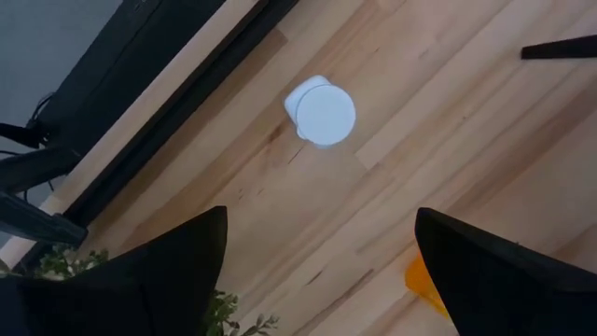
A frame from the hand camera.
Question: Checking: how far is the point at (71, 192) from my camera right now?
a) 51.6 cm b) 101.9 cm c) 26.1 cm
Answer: c

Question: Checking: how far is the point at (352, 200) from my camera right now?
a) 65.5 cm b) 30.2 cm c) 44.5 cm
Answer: b

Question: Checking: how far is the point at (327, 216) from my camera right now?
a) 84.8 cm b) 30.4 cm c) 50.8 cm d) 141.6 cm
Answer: b

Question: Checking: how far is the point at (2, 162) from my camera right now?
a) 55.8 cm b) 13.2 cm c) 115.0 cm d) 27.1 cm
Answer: d

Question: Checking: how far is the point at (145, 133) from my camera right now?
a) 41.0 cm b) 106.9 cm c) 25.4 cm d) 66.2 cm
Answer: c

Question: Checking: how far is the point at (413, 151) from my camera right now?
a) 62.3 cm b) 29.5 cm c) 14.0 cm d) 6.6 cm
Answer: b

